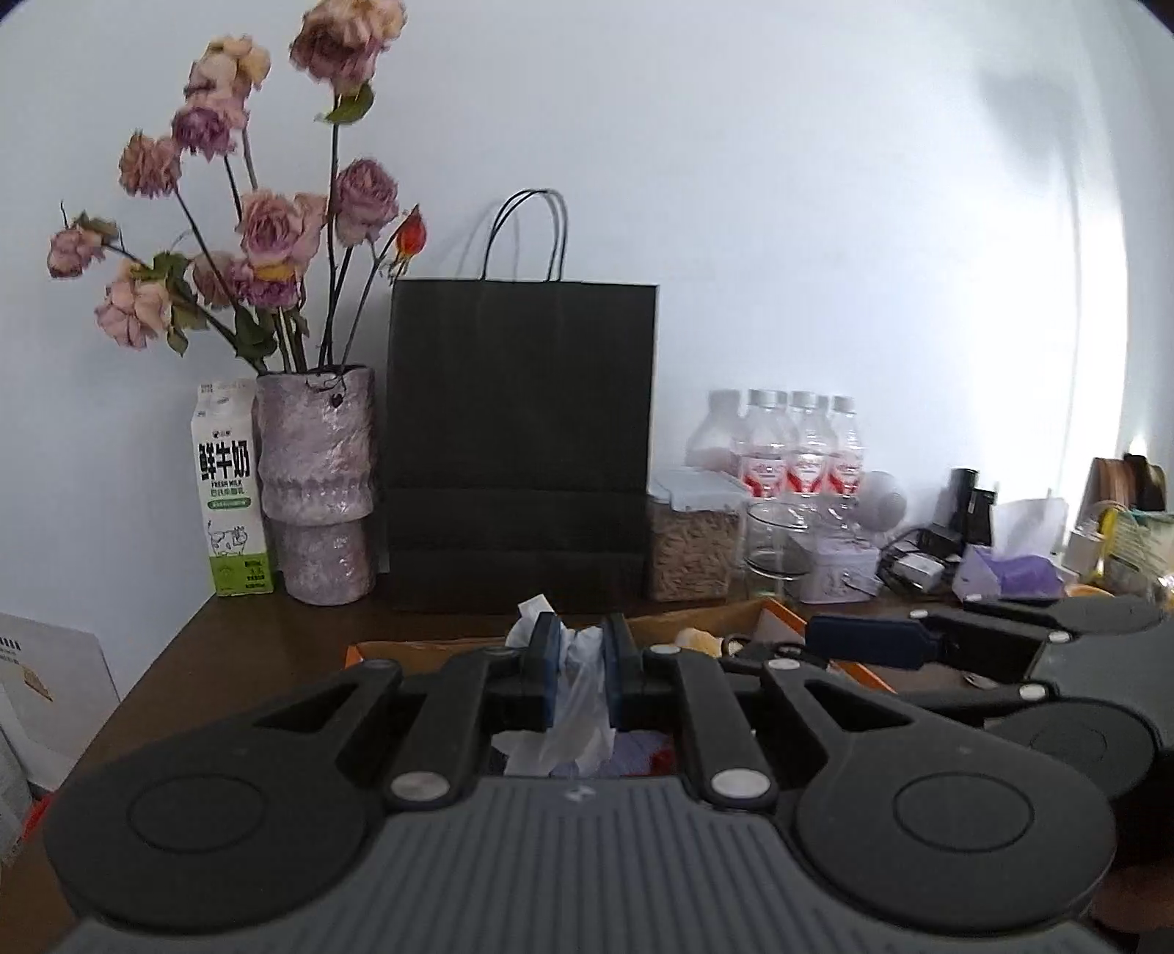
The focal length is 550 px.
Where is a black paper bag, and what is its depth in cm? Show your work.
Location: (519, 389)
Edge pixels: (387, 396), (650, 406)
Size in the image = sqrt((650 - 387)^2 + (406 - 396)^2) = 263 px
Physical size: about 24.7 cm
Depth = focal length * physical size / size in the image = 550 * 24.7 / 263 = 51.7 cm
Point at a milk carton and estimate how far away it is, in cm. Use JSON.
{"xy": [221, 422], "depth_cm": 47.3}
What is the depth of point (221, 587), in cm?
50.8
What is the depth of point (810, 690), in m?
0.08
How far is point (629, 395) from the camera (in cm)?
50.4
